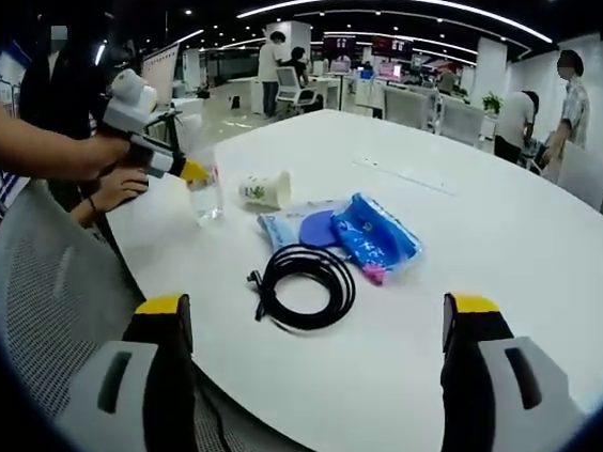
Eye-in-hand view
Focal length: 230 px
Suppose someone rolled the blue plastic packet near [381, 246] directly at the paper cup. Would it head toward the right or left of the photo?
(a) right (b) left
(b) left

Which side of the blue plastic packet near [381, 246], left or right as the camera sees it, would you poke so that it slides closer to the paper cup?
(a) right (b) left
(a) right

